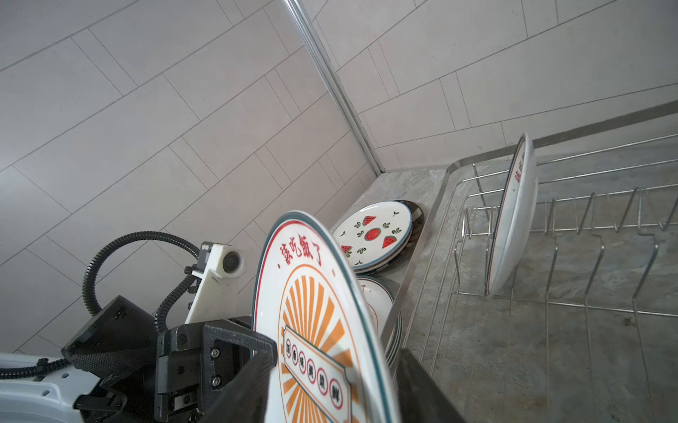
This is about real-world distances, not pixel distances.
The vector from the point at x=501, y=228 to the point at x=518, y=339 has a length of 15 centimeters.
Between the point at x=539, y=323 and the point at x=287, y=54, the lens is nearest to the point at x=539, y=323.
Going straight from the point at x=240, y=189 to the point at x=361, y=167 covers 42 centimeters.
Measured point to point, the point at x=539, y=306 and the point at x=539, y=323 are 2 centimeters apart.
